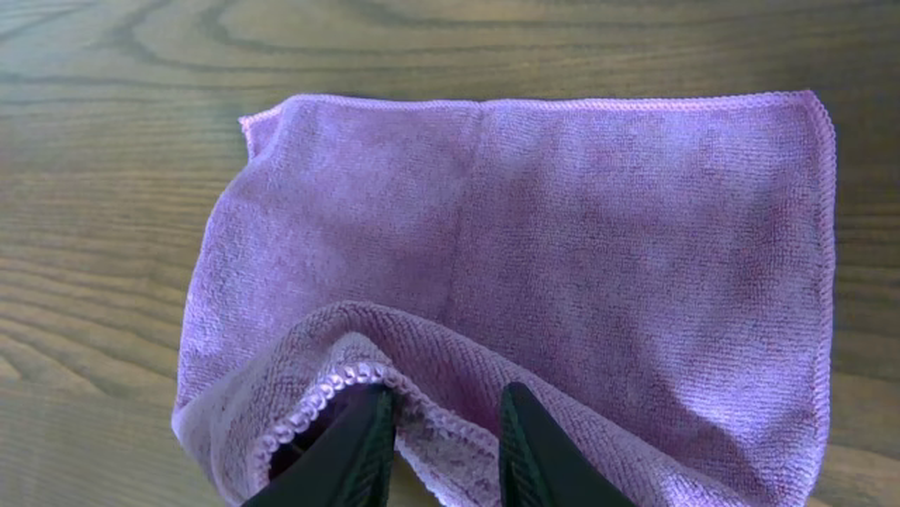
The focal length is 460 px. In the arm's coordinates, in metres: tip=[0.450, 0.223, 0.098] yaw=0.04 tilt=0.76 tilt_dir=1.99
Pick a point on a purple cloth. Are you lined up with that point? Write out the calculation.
Purple cloth: pixel (573, 247)
Where the gripper would land if it went straight down: (463, 414)
Gap right in the image ≈ 0.022 m
Gap up in the image ≈ 0.063 m
Image right, in the arm's axes = (cos(yaw), sin(yaw)) = (cos(0.04), sin(0.04)) = (0.999, 0.040)
Image up, in the arm's axes = (-sin(yaw), cos(yaw)) = (-0.040, 0.999)
Move = gap right × image right + gap up × image up = 0.022 × (0.999, 0.040) + 0.063 × (-0.040, 0.999) = (0.019, 0.064) m
Goal = tip + move = (0.450, 0.223) + (0.019, 0.064) = (0.469, 0.287) m
Distance to move = √(0.019² + 0.064²) = 0.067 m
Lined up (within 0.02 m)? 0.067 ≥ 0.02, so no
